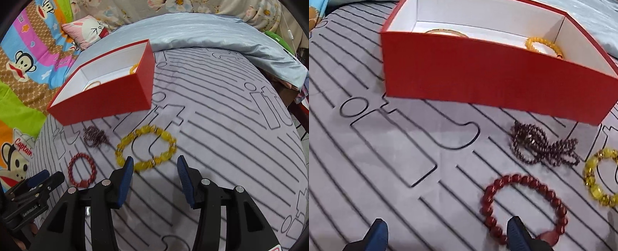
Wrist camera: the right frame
Operator: Between the spot at pixel [340, 229] and the red box at pixel [493, 79], which is further from where the shot was taken?
Robot: the red box at pixel [493, 79]
Operator: Does the spot at pixel [401, 32] or the spot at pixel [405, 80] sit farther from the camera?
Robot: the spot at pixel [405, 80]
Operator: I want to know how far the spot at pixel [401, 32] is from the red box at pixel [493, 79]. Answer in m.
Robot: 0.081 m
Operator: Quick one: depth of the spot at pixel [598, 244], in m?
Robot: 0.135 m
